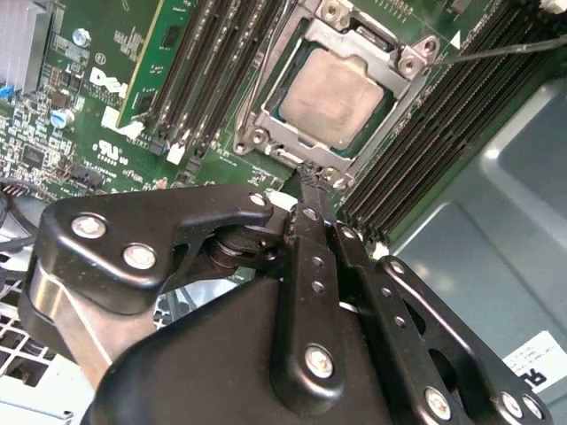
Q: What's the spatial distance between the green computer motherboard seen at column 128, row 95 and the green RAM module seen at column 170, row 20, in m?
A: 0.04 m
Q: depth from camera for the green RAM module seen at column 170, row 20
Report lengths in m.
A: The green RAM module seen at column 170, row 20 sits about 0.14 m away.
